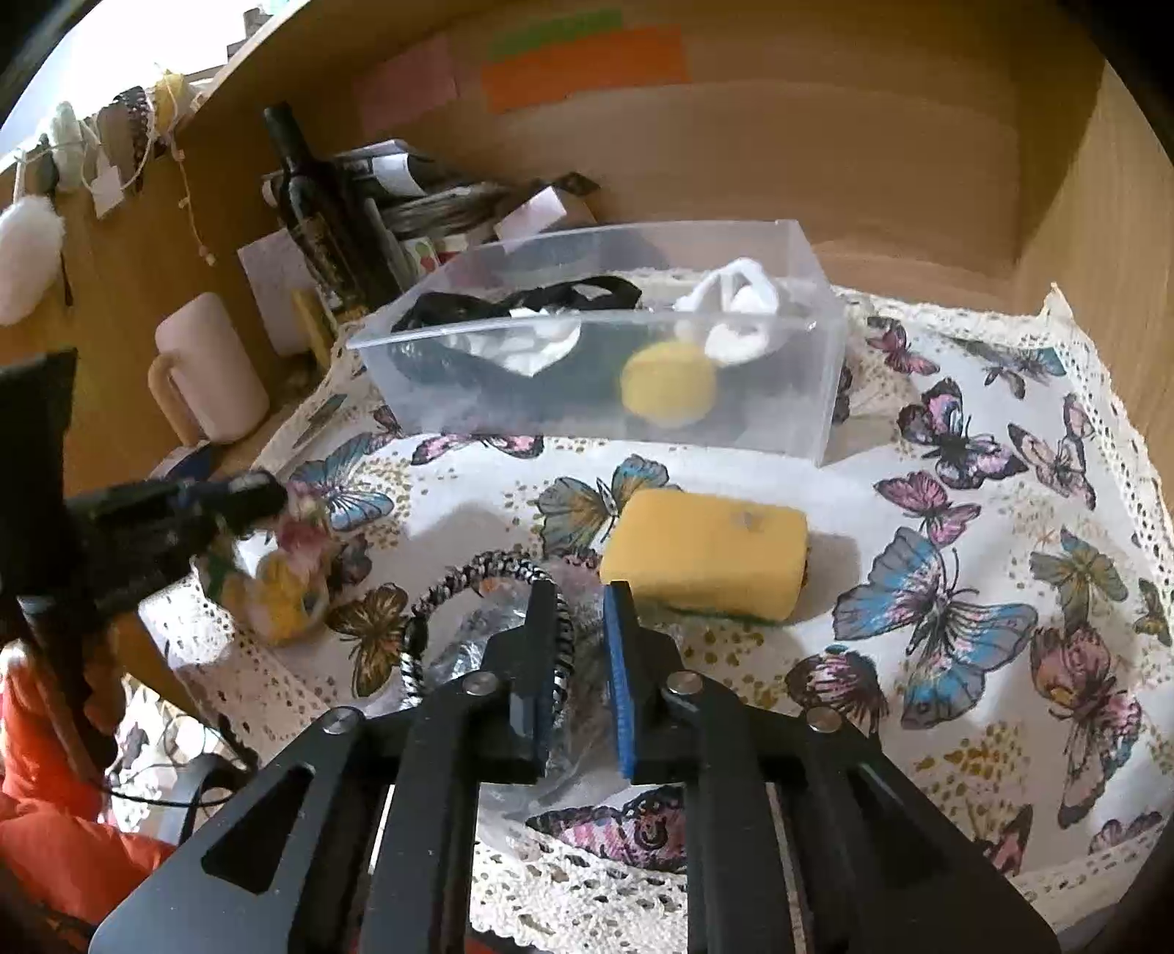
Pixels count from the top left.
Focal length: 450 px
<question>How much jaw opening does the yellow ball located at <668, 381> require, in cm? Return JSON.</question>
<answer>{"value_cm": 4.3}</answer>
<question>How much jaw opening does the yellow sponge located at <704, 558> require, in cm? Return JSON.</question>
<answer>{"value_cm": 3.9}</answer>
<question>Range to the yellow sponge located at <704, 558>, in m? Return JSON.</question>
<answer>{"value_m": 0.135}</answer>
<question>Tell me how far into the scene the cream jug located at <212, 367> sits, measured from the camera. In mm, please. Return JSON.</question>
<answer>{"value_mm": 322}</answer>
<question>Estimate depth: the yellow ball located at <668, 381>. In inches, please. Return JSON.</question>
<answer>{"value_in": 7.7}</answer>
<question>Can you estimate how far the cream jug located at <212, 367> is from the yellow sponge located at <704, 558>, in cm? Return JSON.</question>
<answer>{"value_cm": 45.6}</answer>
